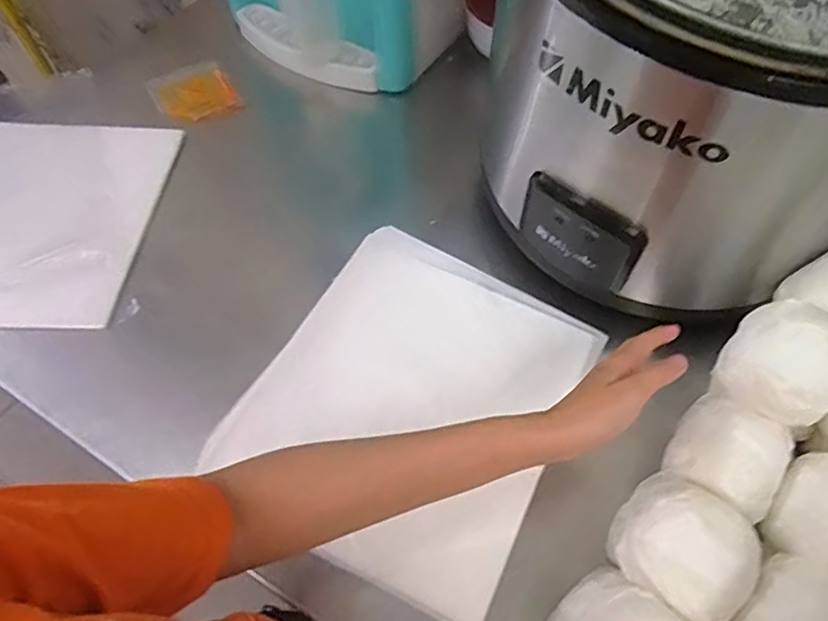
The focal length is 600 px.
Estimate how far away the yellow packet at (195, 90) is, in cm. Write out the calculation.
Edge pixels: (158, 108), (231, 82)
True size ≈ 9.4 cm
Size in pixels = √((231 - 158)² + (108 - 82)²) = 77 px
Depth = focal length × true size / size in pixels = 600 × 9.4 / 77 = 73.2 cm
